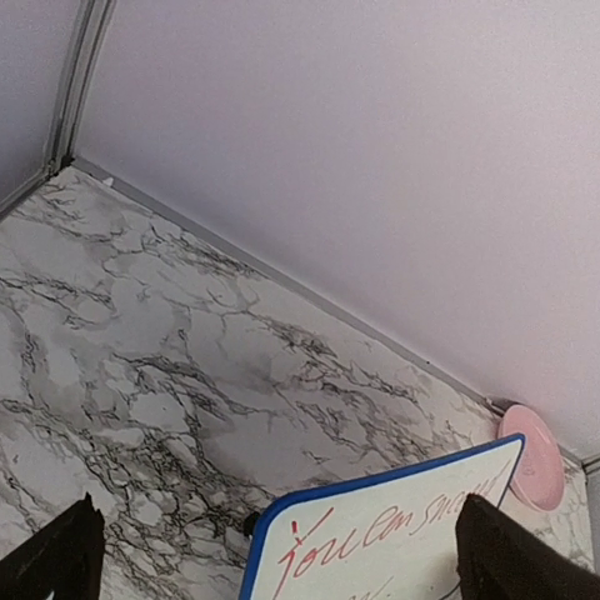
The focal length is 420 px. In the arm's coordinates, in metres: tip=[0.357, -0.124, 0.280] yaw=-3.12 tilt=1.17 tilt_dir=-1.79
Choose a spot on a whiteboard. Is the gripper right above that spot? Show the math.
Whiteboard: pixel (369, 538)
Going straight down, the gripper lands at: (117, 564)
Gap right in the picture ≈ 0.139 m
Gap up in the picture ≈ 0.019 m
Picture right, in the arm's axes = (cos(yaw), sin(yaw)) = (cos(-3.12), sin(-3.12)) = (-1.000, -0.022)
Picture up, in the arm's axes = (-sin(yaw), cos(yaw)) = (0.022, -1.000)
Move = gap right · picture right + gap up · picture up = 0.139 · (-1.000, -0.022) + 0.019 · (0.022, -1.000) = (-0.139, -0.022) m
New position = tip + move = (0.357, -0.124) + (-0.139, -0.022) = (0.218, -0.146) m
Length of the move = √((-0.139)² + (-0.022)²) = 0.141 m
Lined up (within 0.02 m)? 0.141 ≥ 0.02, so no
